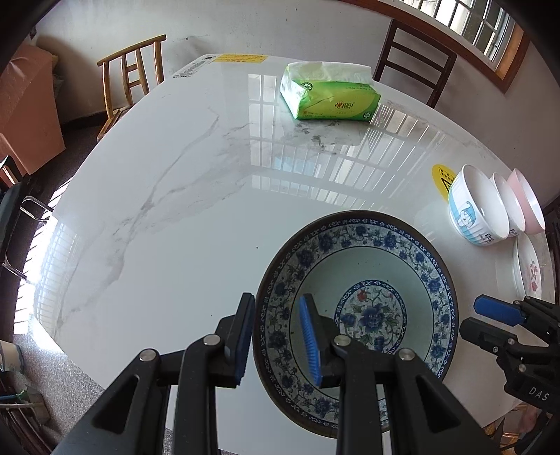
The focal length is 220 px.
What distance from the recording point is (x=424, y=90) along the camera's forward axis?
2.280ft

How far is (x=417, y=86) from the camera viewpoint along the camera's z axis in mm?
696

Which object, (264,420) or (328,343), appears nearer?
(328,343)

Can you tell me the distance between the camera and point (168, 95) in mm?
307

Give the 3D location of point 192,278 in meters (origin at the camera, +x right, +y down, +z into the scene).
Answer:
(-0.075, 0.033, 0.181)

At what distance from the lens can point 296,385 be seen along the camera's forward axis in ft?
0.431

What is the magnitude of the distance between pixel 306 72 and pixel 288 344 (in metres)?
0.327

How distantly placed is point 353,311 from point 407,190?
7.15 inches

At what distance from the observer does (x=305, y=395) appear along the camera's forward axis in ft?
0.420

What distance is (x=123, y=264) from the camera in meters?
0.180

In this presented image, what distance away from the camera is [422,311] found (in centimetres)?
16.7

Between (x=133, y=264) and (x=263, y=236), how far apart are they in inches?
5.36

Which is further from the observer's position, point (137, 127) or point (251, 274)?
point (137, 127)

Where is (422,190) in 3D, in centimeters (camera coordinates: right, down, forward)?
(20.4, -7.1, 24.4)

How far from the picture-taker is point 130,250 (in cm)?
18.6

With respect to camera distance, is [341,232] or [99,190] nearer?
[341,232]

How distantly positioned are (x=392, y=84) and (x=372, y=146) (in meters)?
0.933
